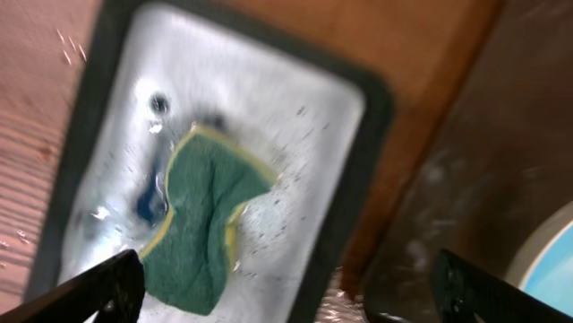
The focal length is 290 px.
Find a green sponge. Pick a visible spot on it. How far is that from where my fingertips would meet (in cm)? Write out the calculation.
Where the fingertips would meet: at (284, 265), depth ≈ 9.5 cm
Green sponge: at (216, 176), depth ≈ 18.8 cm
Ahead = object depth − fingertip depth = 18.8 − 9.5 = 9.3 cm
Right of the fingertips ≈ -4.5 cm
Down from the fingertips ≈ -2.5 cm
Total distance = √(ahead² + right² + down²) = √(9.3² + (-4.5)² + (-2.5)²) = 10.6 cm
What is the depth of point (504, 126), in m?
0.269
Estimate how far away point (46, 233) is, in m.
0.197
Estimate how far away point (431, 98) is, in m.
0.248
